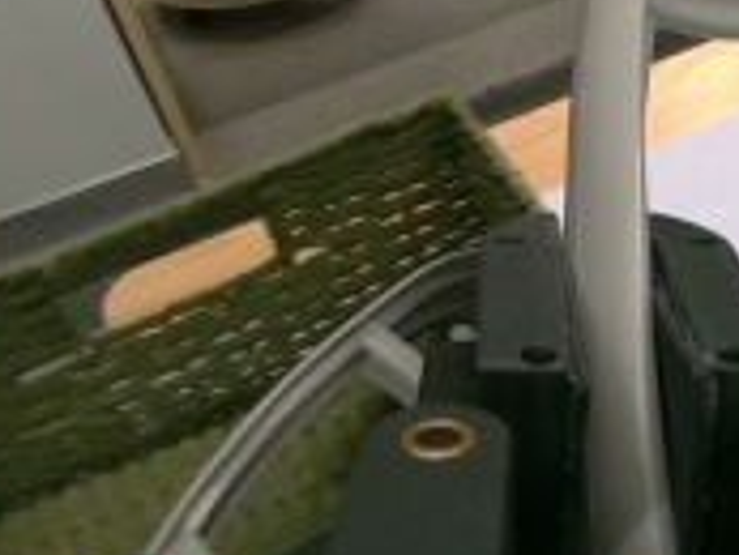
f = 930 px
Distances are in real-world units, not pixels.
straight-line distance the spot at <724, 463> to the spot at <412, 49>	1.730 meters
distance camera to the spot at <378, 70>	1.724 meters
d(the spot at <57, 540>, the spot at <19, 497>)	0.029 meters
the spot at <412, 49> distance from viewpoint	1.746 meters
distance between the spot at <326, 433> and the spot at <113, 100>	1.175 meters
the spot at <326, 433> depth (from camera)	0.398 meters
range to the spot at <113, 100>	1.464 meters
